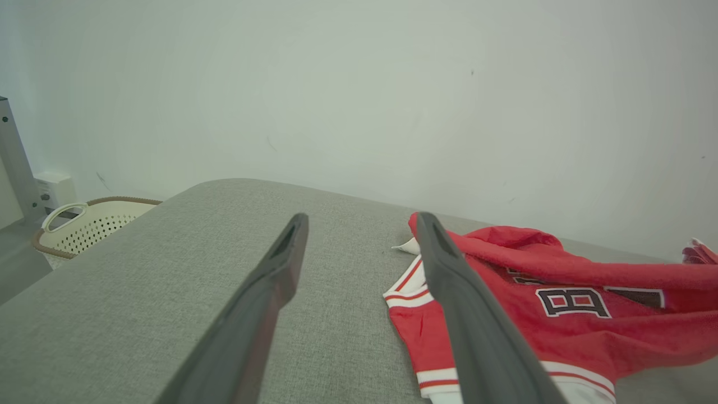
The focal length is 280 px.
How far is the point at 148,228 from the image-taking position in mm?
308

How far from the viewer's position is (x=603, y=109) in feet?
1.679

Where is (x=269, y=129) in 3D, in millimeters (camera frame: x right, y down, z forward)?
(-188, -179, 581)

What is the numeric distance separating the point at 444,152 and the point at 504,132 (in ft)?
0.406

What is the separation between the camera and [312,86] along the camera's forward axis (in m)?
0.541

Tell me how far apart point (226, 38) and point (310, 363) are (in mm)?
595

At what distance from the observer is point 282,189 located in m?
0.438

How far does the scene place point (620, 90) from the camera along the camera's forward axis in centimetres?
49.5

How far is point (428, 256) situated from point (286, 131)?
55.1cm

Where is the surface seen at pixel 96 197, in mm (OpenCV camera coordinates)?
(-680, -40, 685)

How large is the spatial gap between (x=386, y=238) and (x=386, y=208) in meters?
0.102

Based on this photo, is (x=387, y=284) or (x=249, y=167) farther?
(x=249, y=167)

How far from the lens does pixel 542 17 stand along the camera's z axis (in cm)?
46.1

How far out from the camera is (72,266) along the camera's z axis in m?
0.248

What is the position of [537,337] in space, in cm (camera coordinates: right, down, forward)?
(15.2, 10.5, 22.2)

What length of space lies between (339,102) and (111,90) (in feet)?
1.657

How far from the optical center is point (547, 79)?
19.71 inches

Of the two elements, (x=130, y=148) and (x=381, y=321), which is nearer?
(x=381, y=321)

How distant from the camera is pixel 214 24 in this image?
510 millimetres

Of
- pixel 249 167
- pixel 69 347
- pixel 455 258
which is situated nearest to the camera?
pixel 455 258

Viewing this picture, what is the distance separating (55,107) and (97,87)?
0.465 feet

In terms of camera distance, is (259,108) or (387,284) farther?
(259,108)

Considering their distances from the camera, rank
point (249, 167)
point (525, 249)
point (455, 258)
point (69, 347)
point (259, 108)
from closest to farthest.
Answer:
point (455, 258) < point (69, 347) < point (525, 249) < point (259, 108) < point (249, 167)
